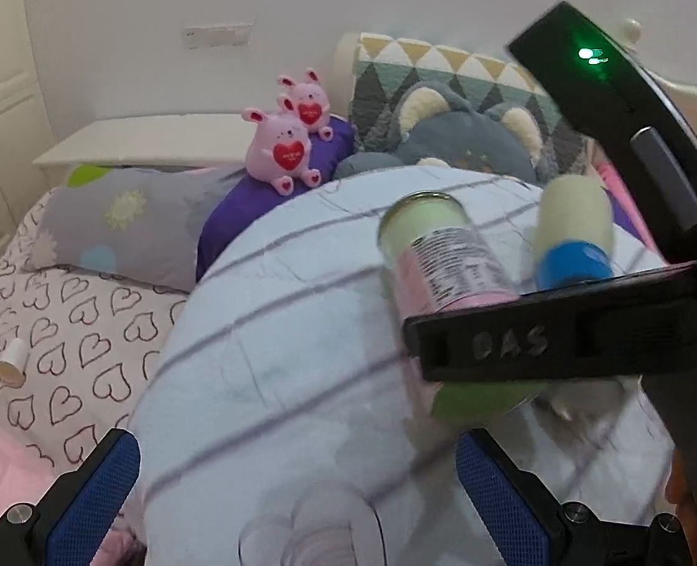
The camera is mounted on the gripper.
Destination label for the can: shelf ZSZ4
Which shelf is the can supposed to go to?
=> Shelf ZSZ4
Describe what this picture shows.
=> A bedroom scene with a can and other items on a pale striped surface, two pink bunny figures, pillows and a grey plush toy behind, and black gripper parts in the foreground.
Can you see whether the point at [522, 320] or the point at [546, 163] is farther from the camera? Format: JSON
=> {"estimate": "point at [546, 163]"}
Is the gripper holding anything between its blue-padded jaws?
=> No, the blue-padded jaws are open with nothing gripped between them.
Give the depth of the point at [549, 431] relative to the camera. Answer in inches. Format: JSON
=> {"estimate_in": 7.5}
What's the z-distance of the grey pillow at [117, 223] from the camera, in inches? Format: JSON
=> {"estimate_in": 32.0}
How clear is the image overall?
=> The picture is somewhat soft and blurry, but the room is lit well enough to make out the main objects.
